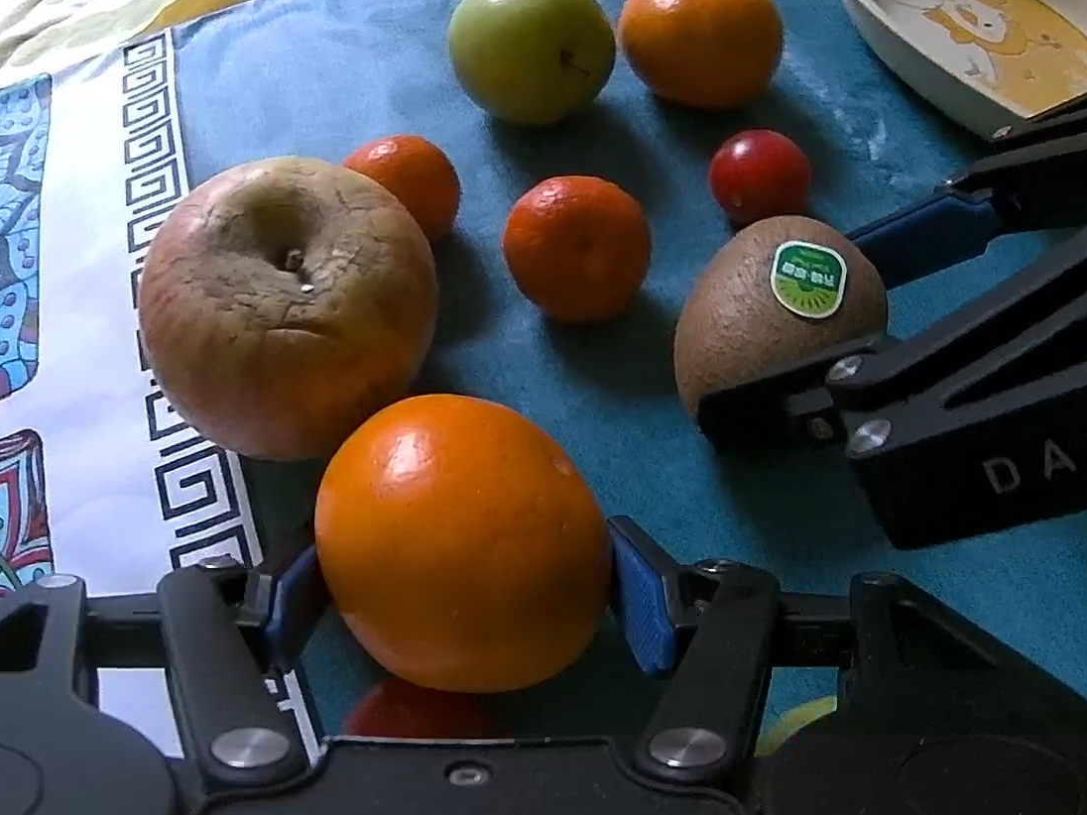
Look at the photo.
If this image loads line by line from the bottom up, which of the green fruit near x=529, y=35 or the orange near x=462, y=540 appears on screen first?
the orange
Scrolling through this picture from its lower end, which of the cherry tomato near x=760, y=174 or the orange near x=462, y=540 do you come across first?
the orange
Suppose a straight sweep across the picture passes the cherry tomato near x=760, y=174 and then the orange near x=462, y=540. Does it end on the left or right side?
left
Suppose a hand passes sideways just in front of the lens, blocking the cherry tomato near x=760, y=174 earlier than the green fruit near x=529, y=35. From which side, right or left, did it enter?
right
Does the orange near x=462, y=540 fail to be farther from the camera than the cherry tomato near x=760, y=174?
yes
